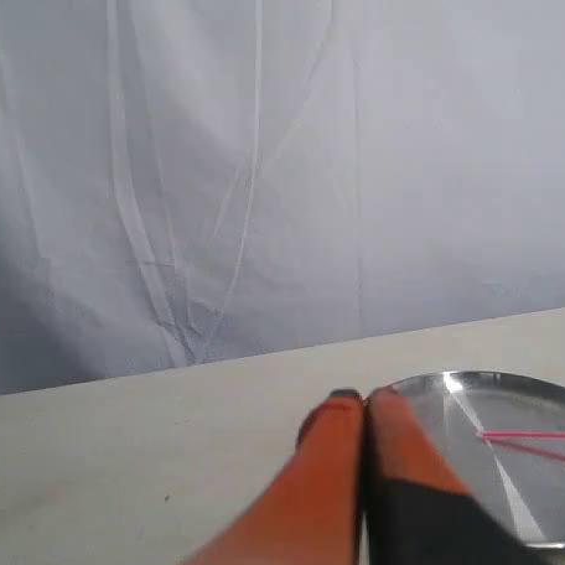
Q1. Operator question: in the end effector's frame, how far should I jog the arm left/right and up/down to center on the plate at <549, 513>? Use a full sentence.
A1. To center the plate at <549, 513> on the tool axis, the gripper moves 139 millimeters right and 260 millimeters down.

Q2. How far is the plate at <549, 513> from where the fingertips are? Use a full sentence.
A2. Measured at the fingertips, my distance to the plate at <549, 513> is 397 millimeters.

